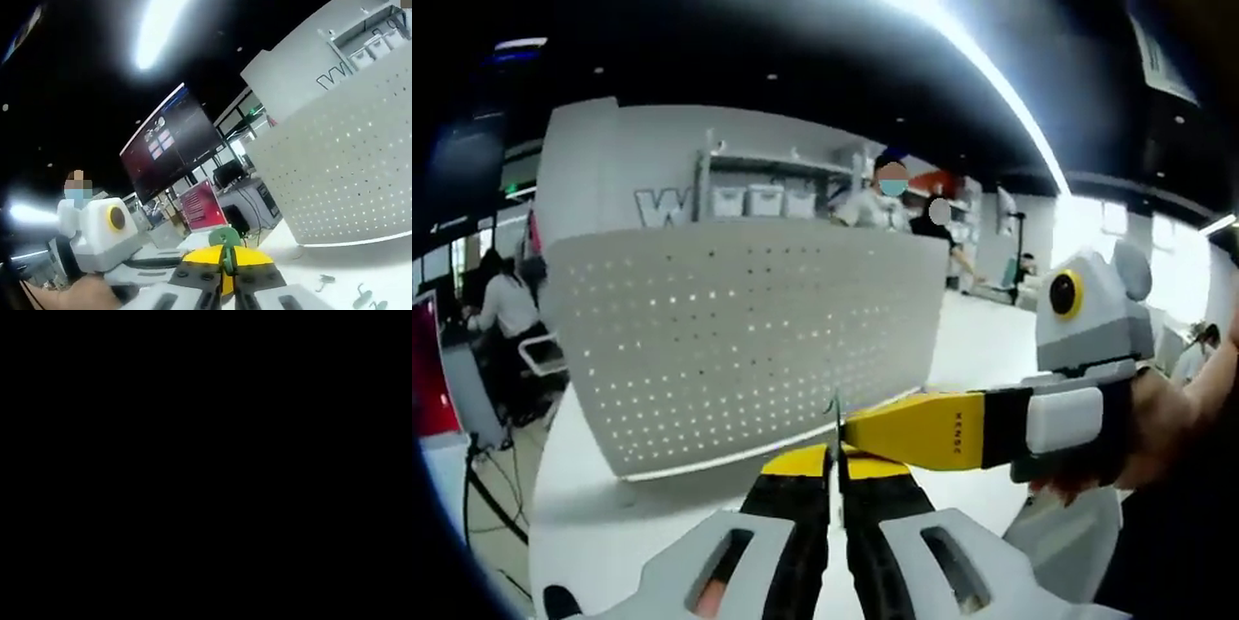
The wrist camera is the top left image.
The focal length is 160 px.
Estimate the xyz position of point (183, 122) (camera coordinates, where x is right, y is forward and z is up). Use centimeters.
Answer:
(-9.7, 68.6, 14.2)

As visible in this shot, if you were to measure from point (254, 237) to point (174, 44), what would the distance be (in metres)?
3.03

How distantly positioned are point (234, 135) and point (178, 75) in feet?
9.15

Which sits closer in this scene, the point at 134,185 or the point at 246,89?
the point at 134,185

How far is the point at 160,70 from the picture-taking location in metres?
2.11

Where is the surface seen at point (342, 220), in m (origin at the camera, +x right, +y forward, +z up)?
(0.319, 0.255, -0.147)

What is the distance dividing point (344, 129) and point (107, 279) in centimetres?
39.1

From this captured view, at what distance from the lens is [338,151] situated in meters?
0.24

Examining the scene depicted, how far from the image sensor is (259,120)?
12.725 feet

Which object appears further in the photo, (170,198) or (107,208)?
(170,198)

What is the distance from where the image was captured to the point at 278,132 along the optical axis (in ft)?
1.11

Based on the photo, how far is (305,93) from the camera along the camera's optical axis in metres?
2.17

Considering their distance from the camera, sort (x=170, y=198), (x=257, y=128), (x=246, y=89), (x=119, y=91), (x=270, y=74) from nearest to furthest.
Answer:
(x=119, y=91) < (x=270, y=74) < (x=246, y=89) < (x=257, y=128) < (x=170, y=198)

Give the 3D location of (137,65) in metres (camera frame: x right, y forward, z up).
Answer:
(-0.931, 1.782, 1.197)

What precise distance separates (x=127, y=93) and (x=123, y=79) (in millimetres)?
315

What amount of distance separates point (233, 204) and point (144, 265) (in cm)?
273.4

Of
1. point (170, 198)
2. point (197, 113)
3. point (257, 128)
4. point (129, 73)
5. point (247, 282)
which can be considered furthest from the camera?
point (170, 198)

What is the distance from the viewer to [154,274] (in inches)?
3.89

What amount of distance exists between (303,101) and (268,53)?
1.11 metres

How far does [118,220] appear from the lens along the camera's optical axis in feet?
0.43

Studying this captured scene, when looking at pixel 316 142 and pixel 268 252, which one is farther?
pixel 268 252

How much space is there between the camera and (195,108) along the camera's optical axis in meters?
0.66

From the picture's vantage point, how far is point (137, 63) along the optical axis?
1741mm
